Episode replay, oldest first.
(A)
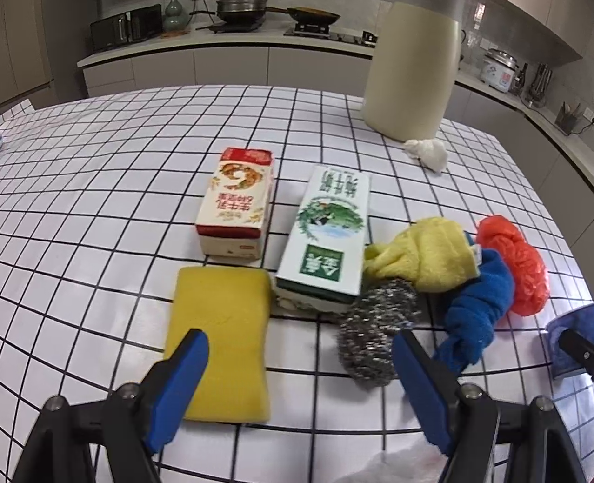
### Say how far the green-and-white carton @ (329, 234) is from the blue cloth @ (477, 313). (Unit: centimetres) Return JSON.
{"estimate_cm": 12.1}

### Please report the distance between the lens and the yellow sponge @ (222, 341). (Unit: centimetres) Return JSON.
{"estimate_cm": 15.6}

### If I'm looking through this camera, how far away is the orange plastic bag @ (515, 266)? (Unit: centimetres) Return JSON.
{"estimate_cm": 18.9}

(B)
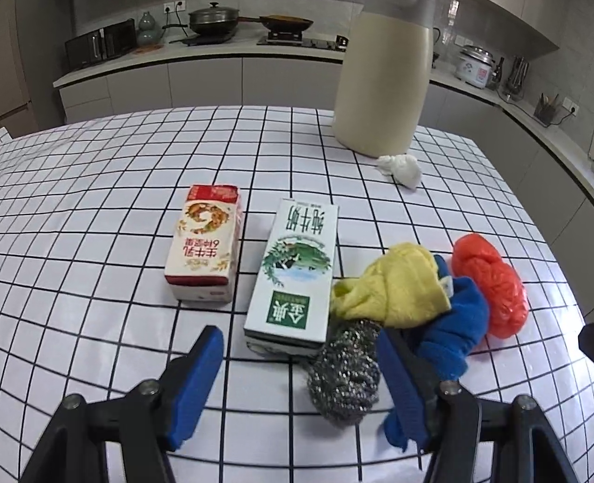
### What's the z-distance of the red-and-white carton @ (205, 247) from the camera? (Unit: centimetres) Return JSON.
{"estimate_cm": 21.8}

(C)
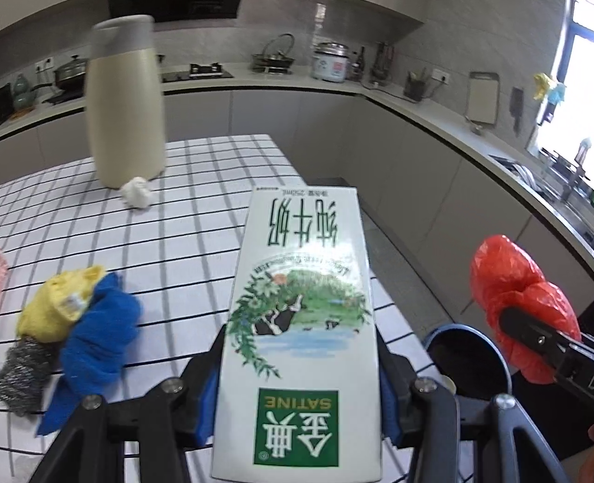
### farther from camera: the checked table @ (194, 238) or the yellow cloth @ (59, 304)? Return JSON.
{"estimate": "checked table"}

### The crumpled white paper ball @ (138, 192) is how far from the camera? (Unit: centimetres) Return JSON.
{"estimate_cm": 33.0}

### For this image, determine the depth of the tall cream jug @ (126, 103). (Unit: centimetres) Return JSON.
{"estimate_cm": 31.0}

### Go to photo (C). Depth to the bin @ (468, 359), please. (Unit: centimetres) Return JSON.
{"estimate_cm": 53.1}

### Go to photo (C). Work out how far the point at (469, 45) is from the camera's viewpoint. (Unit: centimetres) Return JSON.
{"estimate_cm": 133.8}

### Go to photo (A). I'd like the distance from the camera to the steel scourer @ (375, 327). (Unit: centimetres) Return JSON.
{"estimate_cm": 15.4}

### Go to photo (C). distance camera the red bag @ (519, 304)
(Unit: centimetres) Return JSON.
{"estimate_cm": 13.3}

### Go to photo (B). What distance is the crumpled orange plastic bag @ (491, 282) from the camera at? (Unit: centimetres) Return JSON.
{"estimate_cm": 20.0}

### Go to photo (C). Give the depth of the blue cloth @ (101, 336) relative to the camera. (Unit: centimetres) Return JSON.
{"estimate_cm": 16.6}

